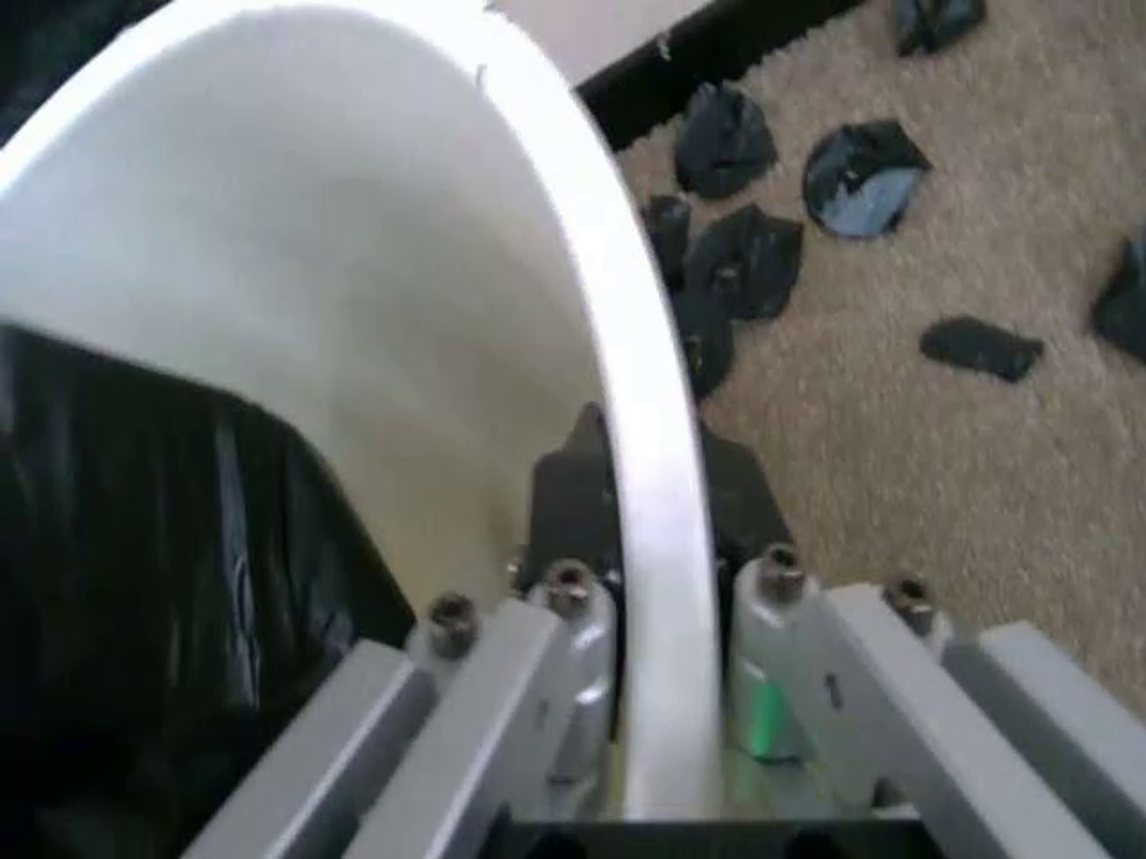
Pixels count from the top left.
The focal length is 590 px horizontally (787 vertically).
<question>Quick check: width of the garbage bag at (865, 169)?</question>
<answer>63mm</answer>
<question>checking depth order, the trash bin at (344, 213) or the garbage bag at (865, 169) nearer the camera?</question>
<answer>the trash bin</answer>
